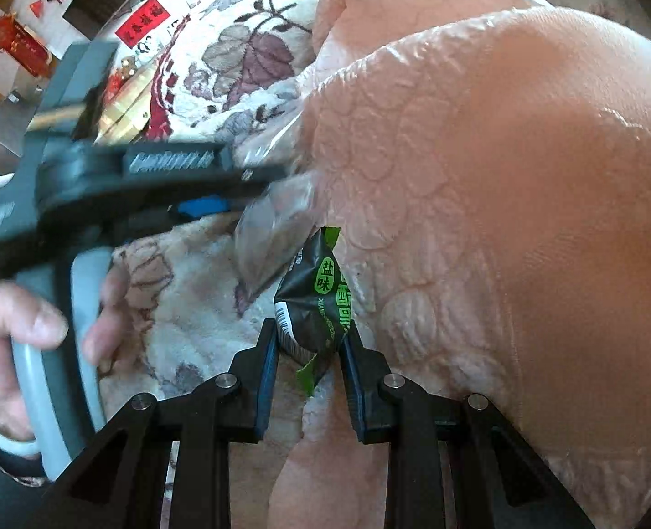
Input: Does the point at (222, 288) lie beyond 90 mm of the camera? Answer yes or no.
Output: yes
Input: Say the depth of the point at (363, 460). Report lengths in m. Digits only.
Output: 0.102
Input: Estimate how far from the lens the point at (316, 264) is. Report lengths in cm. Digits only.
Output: 10.9
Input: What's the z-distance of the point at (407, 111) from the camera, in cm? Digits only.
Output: 8.5
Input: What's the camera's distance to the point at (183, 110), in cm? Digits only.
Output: 34.4
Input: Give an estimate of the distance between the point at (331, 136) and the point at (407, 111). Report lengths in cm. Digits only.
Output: 5.8
